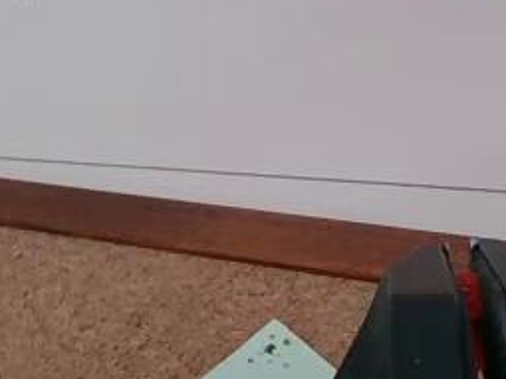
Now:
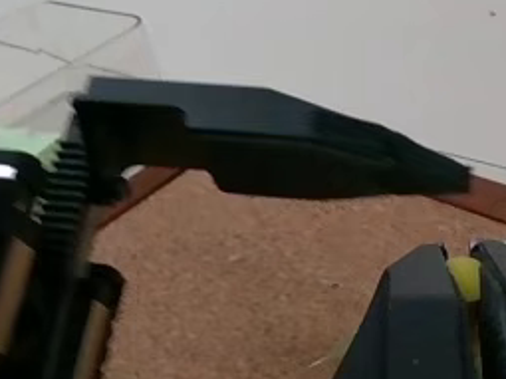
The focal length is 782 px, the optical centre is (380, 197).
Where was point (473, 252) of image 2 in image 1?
on the gripper
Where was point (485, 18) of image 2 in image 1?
[17, 3]
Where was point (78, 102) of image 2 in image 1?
out of view
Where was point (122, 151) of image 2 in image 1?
out of view
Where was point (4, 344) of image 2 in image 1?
out of view
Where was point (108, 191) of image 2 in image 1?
out of view
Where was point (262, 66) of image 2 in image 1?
out of view
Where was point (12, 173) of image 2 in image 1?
out of view
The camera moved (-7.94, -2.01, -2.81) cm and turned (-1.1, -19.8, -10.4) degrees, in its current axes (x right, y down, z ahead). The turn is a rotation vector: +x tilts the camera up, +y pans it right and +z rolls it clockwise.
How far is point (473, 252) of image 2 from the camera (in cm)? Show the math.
In image 1: it moves with the camera, so can't triangulate
Estimated depth ≈ 9.8 cm
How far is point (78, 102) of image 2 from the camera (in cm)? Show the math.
In image 1: out of view, so can't triangulate
Estimated depth ≈ 15.2 cm
